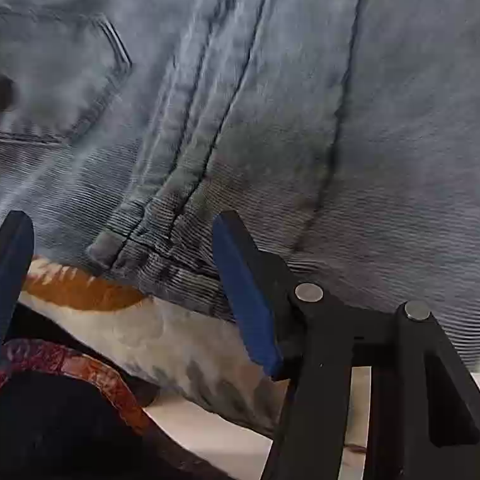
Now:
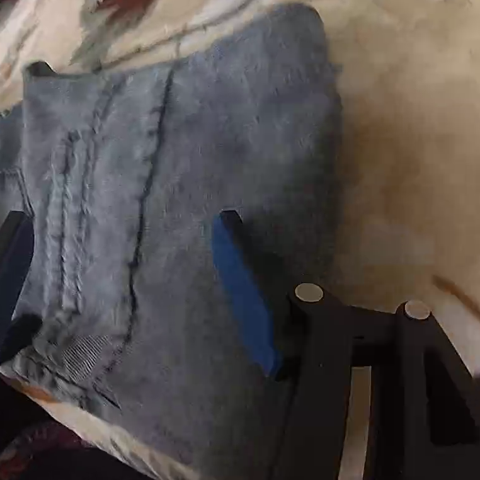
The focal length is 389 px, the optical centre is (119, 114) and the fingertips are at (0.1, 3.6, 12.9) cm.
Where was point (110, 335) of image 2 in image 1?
[288, 204]
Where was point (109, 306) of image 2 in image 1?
[286, 167]
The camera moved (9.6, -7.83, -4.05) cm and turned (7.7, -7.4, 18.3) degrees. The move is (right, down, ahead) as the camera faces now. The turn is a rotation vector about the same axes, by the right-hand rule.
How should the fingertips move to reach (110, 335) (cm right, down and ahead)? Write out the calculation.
Match in image 1: (288, 204)
Lens distortion: noticeable, but triangulation still works here
Without the rotation = (288, 204) rotated by (-7.7, 7.4, -18.3) degrees = (389, 196)
Shift in x = 389 - 110 = 279 px
Pixels from centre = 389 - 119 = 270 px
Depth = (focal length · move right - pixels from centre · move ahead) / shift = (389 · 9.6 - 270 · (-4.05)) / 279 = (3734.4 - (-1093.5)) / 279 = 4827.9 / 279 = 17.3 cm
Right of the camera ≈ -0.4 cm
Down from the camera ≈ 11.1 cm
Offset = (right, down, depth) - fingertips = (-0.4, 11.1, 17.3) - (0.1, 3.6, 12.9) = (-0.5, 7.5, 4.4) cm
If I closed now, would that point be between the fingertips? no
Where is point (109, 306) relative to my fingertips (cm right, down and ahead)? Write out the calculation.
Match in image 1: (286, 167)
Lens distortion: noticeable, but triangulation still works here
Without the rotation = (286, 167) rotated by (-7.7, 7.4, -18.3) degrees = (371, 157)
Shift in x = 371 - 109 = 262 px
Pixels from centre = 371 - 119 = 252 px
Depth = (focal length · move right - pixels from centre · move ahead) / shift = (389 · 9.6 - 252 · (-4.05)) / 262 = (3734.4 - (-1020.6)) / 262 = 4755 / 262 = 18.1 cm
Right of the camera ≈ -0.5 cm
Down from the camera ≈ 9.8 cm
Offset = (right, down, depth) - fingertips = (-0.5, 9.8, 18.1) - (0.1, 3.6, 12.9) = (-0.6, 6.2, 5.2) cm
If I closed now, would that point be between the fingertips? no
